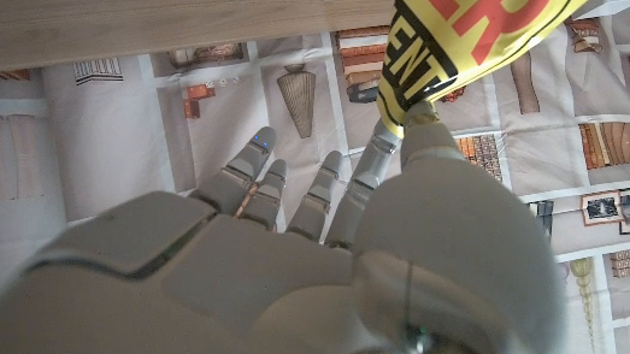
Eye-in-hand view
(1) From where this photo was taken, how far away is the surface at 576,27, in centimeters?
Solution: 61.6 cm
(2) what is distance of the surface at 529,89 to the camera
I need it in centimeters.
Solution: 58.9 cm
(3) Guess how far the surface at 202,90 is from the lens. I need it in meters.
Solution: 0.513 m
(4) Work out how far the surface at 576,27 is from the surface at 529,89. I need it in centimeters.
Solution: 21.3 cm
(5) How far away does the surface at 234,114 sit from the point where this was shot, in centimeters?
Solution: 51.8 cm
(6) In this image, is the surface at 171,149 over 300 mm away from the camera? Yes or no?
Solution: yes
